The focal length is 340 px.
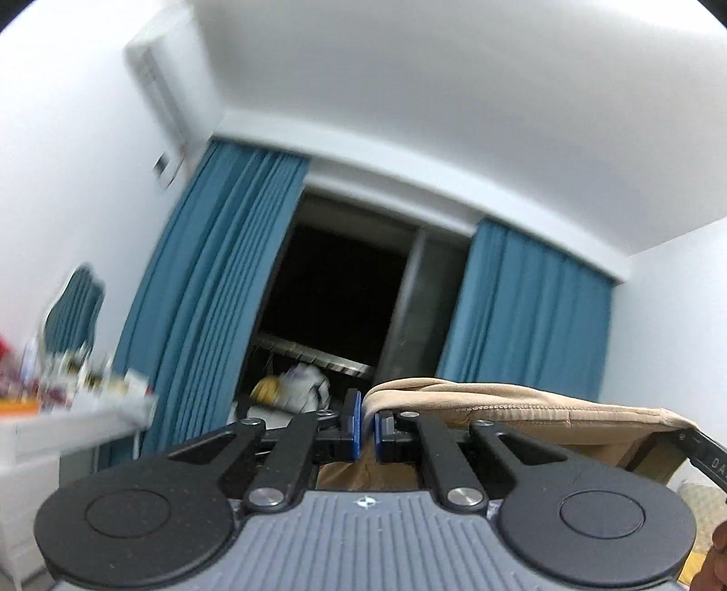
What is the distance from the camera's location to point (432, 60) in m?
1.172

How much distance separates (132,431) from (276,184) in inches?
63.08

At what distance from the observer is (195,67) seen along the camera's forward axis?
1.142m

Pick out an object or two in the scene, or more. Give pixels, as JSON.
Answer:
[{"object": "white dresser", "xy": [68, 418]}, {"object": "tan garment", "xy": [523, 405]}]

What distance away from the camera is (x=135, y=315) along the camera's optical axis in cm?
168.1

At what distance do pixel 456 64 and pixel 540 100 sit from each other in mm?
419

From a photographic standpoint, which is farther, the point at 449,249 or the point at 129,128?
the point at 449,249

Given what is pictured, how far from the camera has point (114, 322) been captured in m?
1.547

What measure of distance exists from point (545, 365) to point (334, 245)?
63.56 inches

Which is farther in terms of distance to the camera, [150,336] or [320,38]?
[150,336]

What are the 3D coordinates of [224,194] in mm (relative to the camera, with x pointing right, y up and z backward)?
(-866, 766, -1897)

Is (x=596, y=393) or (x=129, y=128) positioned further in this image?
(x=596, y=393)

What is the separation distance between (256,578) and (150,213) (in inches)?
80.26

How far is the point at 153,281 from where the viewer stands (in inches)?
68.20

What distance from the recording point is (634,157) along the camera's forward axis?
117.2cm

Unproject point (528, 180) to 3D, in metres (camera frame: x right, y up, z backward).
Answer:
(0.976, 0.813, -1.730)

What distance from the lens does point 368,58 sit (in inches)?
49.24

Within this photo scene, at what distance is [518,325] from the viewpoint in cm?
197.7
